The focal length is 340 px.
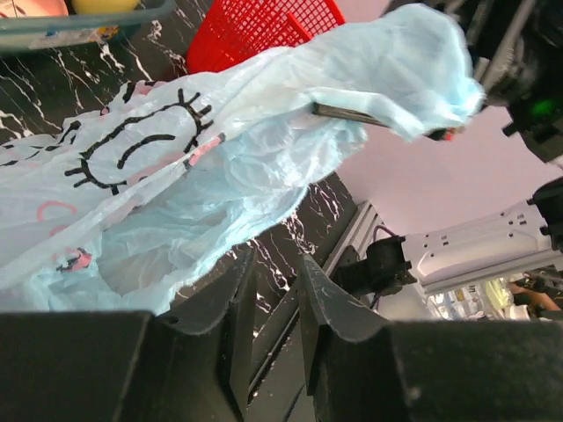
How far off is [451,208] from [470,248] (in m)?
0.36

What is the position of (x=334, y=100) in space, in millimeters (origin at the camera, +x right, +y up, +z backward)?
(26, 56, -169)

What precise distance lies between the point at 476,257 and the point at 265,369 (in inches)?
13.67

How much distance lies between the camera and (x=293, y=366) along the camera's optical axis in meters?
0.50

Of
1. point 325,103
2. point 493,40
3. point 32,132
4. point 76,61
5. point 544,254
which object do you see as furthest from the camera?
point 544,254

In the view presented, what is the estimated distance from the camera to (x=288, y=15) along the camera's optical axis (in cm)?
45.9

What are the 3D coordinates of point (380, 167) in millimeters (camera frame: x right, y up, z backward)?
(245, 117, -860)

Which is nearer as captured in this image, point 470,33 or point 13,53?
point 470,33

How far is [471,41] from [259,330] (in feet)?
1.36

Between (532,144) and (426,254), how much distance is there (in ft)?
0.91

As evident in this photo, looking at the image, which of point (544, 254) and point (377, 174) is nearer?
point (544, 254)

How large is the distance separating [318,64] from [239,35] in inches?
15.88

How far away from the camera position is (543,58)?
0.813 ft

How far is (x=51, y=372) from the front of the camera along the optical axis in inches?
1.23

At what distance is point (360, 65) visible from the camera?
17.6 centimetres

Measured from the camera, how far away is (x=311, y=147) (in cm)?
18.6

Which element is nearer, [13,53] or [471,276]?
[13,53]

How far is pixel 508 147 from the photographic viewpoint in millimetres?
721

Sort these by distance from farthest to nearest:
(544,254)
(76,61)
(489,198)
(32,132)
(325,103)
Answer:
(489,198), (544,254), (76,61), (32,132), (325,103)

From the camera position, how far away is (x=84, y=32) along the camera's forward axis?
411mm

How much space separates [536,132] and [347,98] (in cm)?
20.2

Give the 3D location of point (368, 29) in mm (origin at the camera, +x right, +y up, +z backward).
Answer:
(45, 97, -178)

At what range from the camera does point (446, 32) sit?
0.17m
